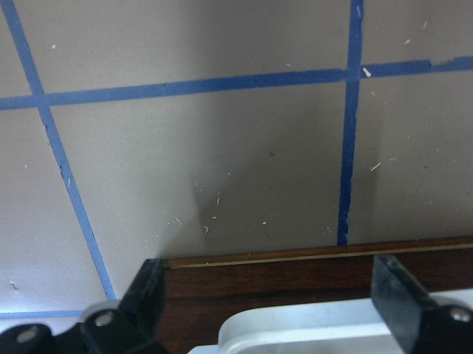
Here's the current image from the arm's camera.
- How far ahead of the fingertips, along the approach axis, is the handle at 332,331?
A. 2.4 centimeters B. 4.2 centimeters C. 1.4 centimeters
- B
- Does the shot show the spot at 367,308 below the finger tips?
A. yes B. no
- A
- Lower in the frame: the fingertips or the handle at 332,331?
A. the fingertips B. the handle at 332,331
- B
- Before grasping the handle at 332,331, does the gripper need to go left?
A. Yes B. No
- B
